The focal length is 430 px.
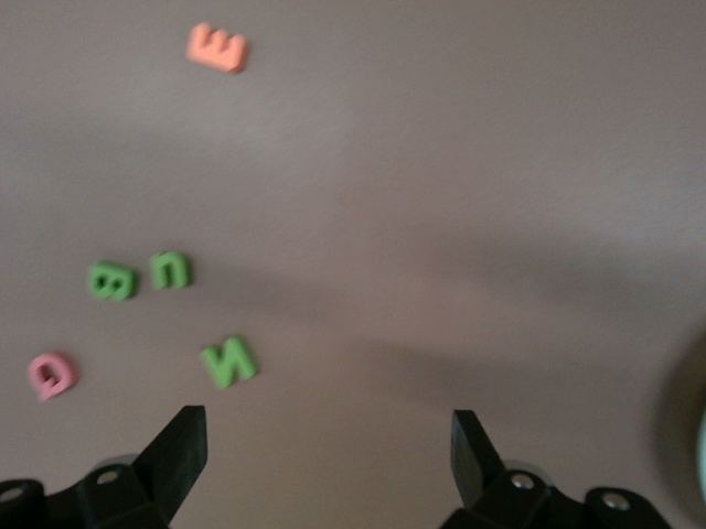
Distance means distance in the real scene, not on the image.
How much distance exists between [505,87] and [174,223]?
0.762 ft

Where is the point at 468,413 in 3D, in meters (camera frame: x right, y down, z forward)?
(0.038, 0.049, 0.143)

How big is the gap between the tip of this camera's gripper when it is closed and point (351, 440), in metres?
0.159

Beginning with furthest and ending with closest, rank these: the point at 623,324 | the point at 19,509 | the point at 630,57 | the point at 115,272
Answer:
the point at 115,272
the point at 623,324
the point at 630,57
the point at 19,509

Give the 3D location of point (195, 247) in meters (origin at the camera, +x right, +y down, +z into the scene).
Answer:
(-0.112, -0.015, 0.297)

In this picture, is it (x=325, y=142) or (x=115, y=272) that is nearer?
(x=325, y=142)

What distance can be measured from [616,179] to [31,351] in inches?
17.02

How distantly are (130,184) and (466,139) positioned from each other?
0.227 m

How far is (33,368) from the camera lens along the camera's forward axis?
1.066 feet

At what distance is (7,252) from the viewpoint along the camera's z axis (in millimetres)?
315

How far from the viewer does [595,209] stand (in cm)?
26.2

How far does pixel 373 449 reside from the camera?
0.310 meters

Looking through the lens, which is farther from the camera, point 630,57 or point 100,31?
point 100,31

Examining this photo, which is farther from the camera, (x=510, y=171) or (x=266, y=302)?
(x=266, y=302)

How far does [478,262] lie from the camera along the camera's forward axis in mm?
276

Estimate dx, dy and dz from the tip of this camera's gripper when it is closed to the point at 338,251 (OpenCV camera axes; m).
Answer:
(-0.002, -0.074, 0.121)

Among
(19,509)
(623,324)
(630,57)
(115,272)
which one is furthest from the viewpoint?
(115,272)

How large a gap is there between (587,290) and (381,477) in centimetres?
19.5

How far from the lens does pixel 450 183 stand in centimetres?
26.9

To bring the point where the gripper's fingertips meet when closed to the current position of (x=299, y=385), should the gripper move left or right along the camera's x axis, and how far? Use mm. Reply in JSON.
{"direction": "left", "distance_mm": 31}

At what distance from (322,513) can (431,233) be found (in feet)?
0.749

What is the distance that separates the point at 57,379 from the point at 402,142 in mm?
313

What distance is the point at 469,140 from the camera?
0.263 m

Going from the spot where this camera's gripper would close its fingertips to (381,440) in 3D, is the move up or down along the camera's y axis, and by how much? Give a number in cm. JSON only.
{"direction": "down", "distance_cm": 6.1}

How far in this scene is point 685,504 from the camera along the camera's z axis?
0.954 ft

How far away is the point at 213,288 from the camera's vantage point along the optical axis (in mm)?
301

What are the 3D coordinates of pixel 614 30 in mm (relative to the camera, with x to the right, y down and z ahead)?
(148, -137, 242)
